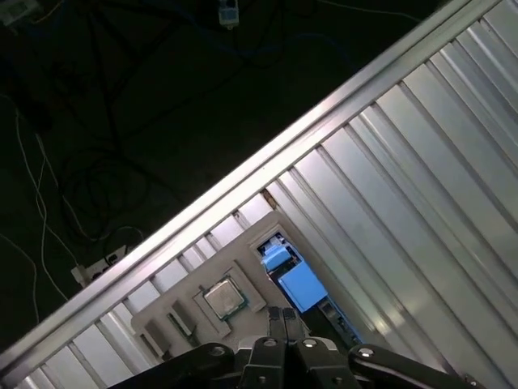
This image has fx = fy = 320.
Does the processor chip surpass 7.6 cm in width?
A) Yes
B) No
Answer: B) No
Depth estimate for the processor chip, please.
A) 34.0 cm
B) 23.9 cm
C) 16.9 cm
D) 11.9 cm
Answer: A) 34.0 cm
